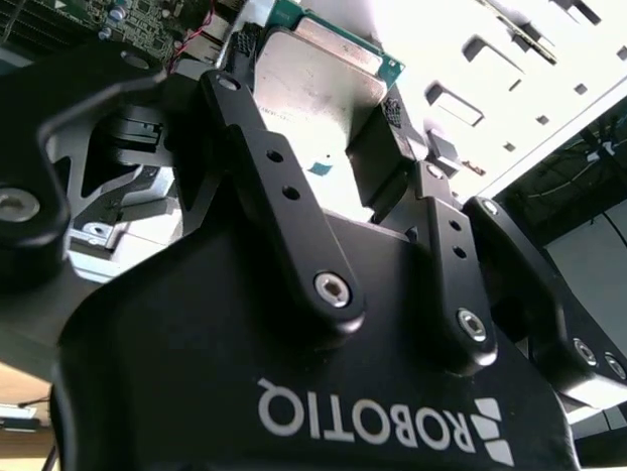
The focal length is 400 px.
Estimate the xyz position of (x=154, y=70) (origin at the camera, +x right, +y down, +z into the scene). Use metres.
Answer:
(-0.042, -0.043, 0.104)

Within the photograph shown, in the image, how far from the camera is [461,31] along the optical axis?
324 mm

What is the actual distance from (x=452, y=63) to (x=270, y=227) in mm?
329

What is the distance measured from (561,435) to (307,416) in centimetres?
5.6

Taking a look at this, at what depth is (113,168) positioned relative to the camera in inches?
4.41

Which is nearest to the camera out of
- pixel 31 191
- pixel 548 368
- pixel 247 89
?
pixel 31 191

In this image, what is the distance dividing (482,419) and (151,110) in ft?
0.344

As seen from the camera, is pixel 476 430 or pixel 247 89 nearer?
pixel 476 430

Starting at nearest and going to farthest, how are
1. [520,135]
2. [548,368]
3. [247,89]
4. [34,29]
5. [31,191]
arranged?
[31,191], [548,368], [247,89], [34,29], [520,135]

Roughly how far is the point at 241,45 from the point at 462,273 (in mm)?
105

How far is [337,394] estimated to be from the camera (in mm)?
66

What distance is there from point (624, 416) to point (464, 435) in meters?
1.343

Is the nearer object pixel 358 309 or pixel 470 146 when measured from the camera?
pixel 358 309

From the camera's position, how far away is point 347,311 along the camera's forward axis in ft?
0.225

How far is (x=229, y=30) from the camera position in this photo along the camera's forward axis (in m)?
0.286

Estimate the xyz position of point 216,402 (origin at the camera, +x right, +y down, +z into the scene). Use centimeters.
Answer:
(-1.4, 2.4, 5.7)

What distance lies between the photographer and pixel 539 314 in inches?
4.05

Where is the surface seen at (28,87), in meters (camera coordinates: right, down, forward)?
(-0.058, -0.030, 0.080)

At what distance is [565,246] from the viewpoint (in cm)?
141.9

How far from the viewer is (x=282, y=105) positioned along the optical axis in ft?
0.485

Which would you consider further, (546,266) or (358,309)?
(546,266)

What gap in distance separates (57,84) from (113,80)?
0.013m

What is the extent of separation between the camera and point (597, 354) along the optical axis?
0.094 metres
